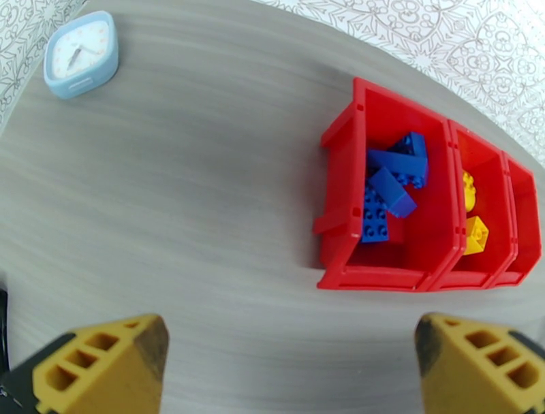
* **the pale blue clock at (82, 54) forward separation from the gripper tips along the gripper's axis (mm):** 197
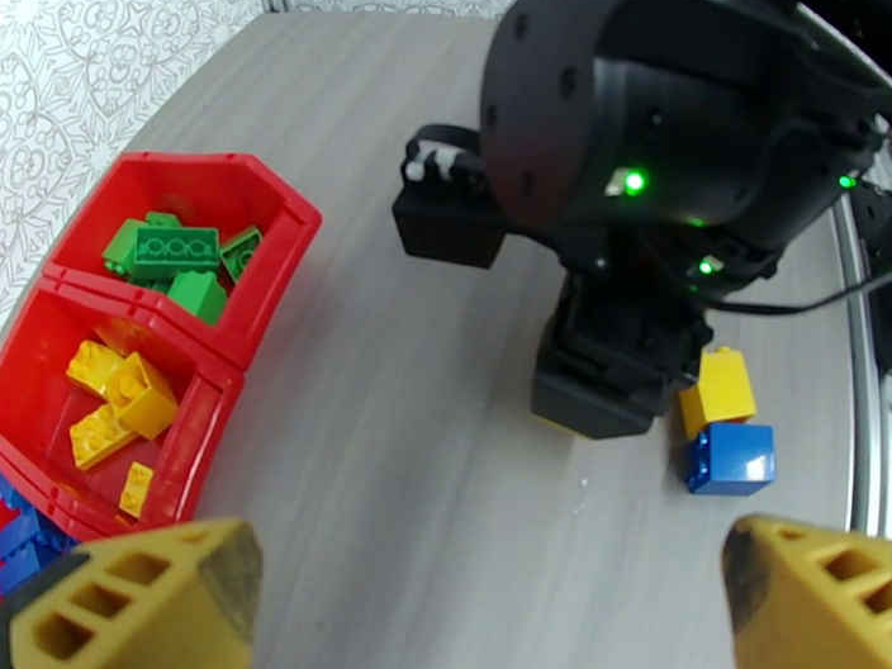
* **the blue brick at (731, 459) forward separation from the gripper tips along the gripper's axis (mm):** 116
